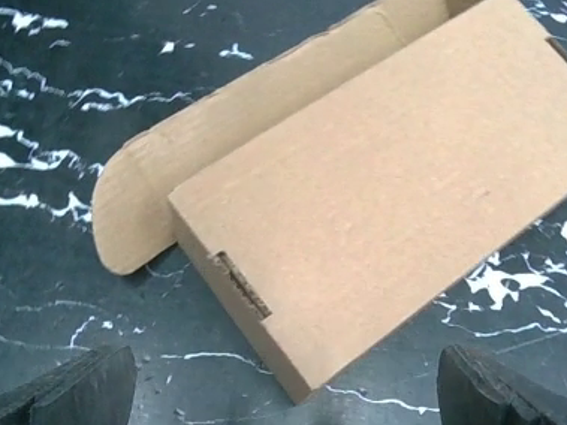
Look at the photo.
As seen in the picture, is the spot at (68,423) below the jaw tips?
yes
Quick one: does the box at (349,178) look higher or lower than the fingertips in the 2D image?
higher
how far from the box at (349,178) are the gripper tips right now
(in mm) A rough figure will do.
102
